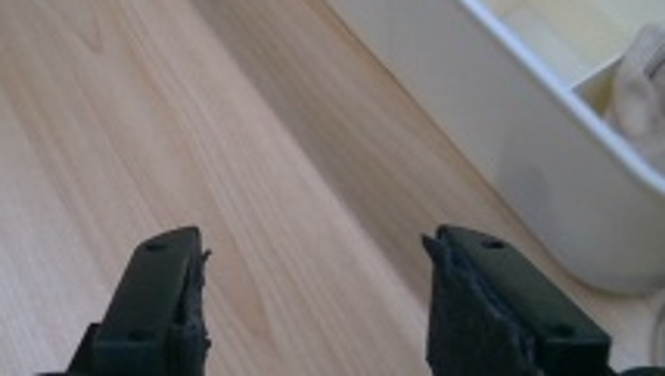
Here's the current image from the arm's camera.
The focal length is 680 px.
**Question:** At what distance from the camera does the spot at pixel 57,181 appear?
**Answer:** About 24.9 cm

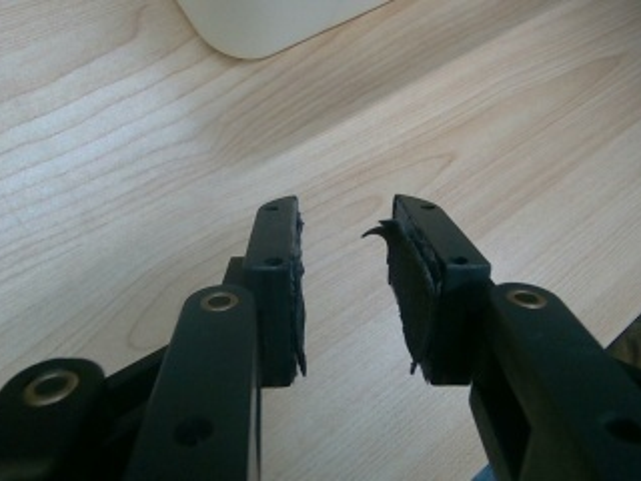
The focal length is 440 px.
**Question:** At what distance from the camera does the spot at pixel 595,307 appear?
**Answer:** About 22.6 cm

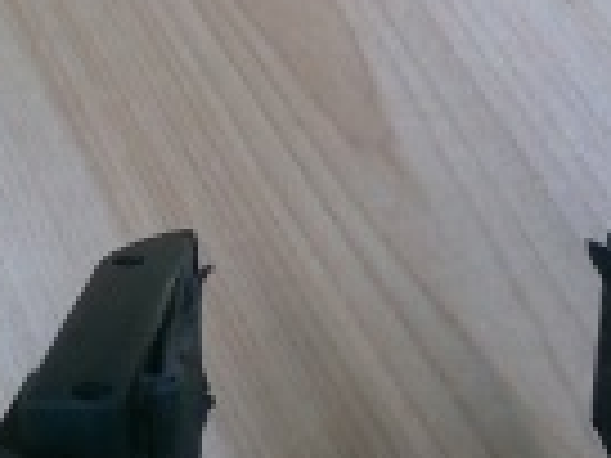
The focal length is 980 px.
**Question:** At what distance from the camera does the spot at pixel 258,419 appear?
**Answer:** About 12.7 cm

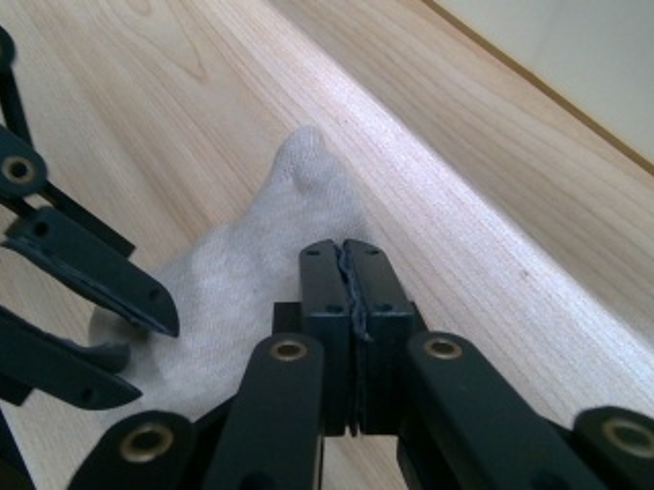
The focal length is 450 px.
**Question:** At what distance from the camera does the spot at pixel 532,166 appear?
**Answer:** About 15.3 cm

